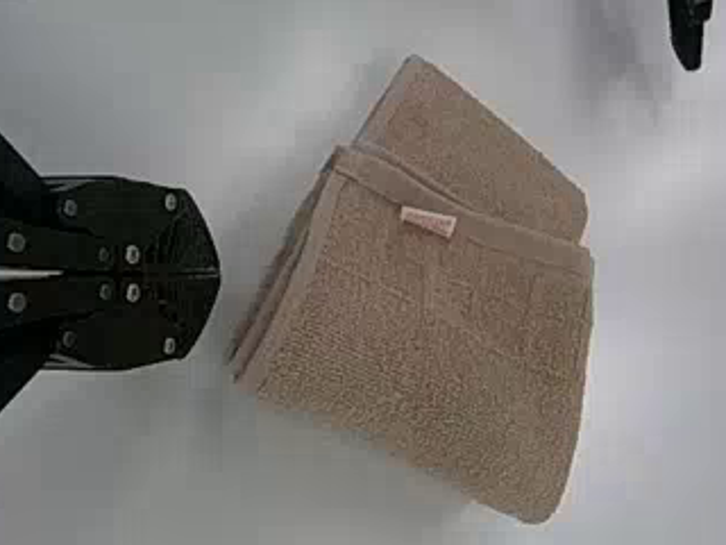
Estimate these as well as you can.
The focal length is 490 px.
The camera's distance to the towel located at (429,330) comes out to 251 mm.
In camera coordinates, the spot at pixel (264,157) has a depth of 285 mm.
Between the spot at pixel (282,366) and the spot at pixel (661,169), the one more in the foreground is the spot at pixel (282,366).
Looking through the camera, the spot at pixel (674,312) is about 432 mm away.
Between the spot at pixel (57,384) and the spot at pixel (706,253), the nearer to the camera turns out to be the spot at pixel (57,384).
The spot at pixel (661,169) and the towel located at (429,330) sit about 391 mm from each other.
